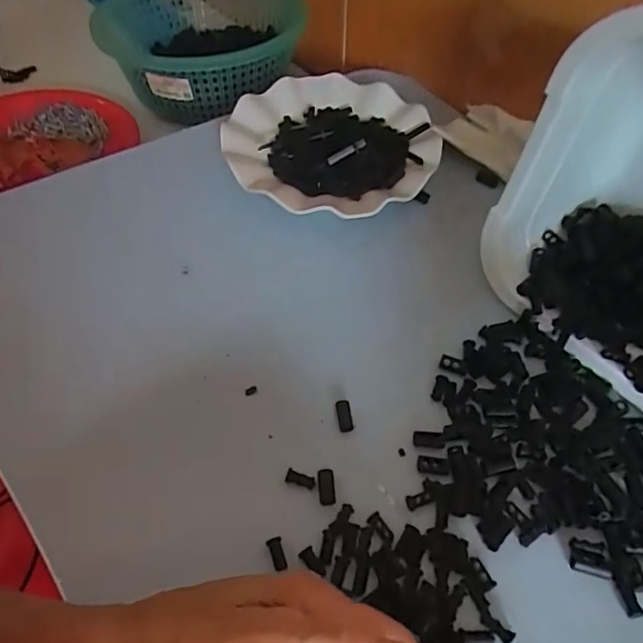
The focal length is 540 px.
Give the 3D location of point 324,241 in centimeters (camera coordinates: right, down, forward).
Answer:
(0.2, -6.2, 41.9)

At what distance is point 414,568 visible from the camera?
10.83 inches

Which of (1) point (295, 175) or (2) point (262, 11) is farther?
(2) point (262, 11)

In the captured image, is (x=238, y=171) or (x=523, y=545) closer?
(x=523, y=545)

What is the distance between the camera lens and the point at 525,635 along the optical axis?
0.258 metres

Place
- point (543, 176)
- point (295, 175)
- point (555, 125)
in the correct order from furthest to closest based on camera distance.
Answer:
point (295, 175) > point (543, 176) > point (555, 125)

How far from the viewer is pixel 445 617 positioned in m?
0.263

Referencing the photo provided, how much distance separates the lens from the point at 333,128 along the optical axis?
0.486 meters

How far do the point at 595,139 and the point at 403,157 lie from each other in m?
0.151

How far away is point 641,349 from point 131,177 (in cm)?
40.1

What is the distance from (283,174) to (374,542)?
29.7 cm

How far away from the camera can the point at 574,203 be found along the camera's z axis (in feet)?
1.313

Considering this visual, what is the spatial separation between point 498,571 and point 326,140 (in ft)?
1.139

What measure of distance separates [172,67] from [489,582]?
534 millimetres

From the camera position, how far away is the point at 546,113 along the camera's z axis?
1.006 feet

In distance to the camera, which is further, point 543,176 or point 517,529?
point 543,176

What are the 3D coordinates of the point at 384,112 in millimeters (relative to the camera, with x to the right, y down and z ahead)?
(57, -190, 491)

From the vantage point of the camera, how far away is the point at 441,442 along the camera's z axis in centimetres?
31.6

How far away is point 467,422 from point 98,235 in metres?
0.335

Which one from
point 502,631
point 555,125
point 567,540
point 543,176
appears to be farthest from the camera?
point 543,176

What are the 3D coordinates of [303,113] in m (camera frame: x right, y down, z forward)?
(-0.017, -0.189, 0.490)

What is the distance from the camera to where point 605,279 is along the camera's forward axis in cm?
36.2

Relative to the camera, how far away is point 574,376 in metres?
0.344
